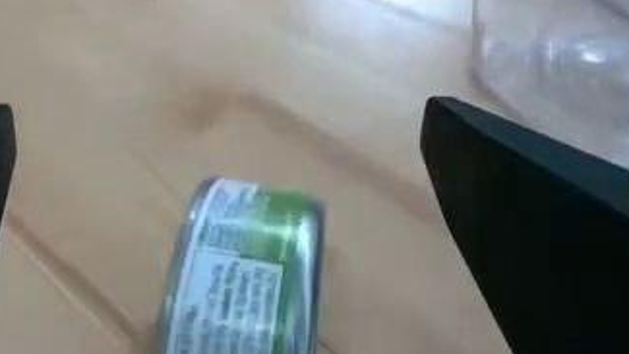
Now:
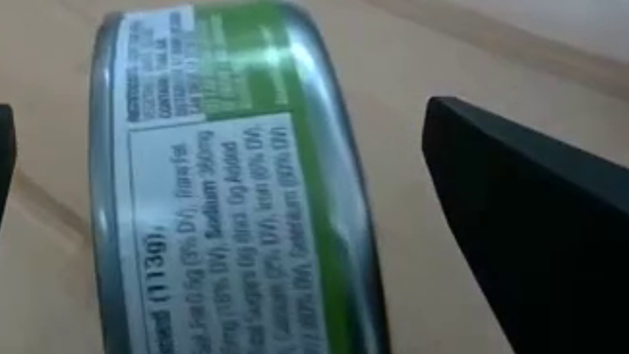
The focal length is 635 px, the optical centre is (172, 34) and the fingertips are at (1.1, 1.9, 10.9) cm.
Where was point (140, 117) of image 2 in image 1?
[204, 244]
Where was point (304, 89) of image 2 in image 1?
[296, 257]
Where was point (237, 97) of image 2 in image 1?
[258, 248]
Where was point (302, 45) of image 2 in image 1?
[306, 230]
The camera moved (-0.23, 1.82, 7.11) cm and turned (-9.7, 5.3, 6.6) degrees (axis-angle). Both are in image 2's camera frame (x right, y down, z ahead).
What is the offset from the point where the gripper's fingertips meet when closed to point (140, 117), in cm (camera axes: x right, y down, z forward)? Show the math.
In image 1: (204, 244)
Lens distortion: too large to triangulate
Depth ≈ 9.1 cm
Right of the camera = (x − centre x) × depth / focal length = (140 − 172) × 9.1 / 635 = -0.5 cm
Down from the camera = (y − centre y) × depth / focal length = (117 − 34) × 9.1 / 635 = 1.2 cm
Offset = (right, down, depth) − fingertips = (-0.5, 1.2, 9.1) − (1.1, 1.9, 10.9) = (-1.6, -0.7, -1.8) cm
Would closing now pinch that exact spot? maybe
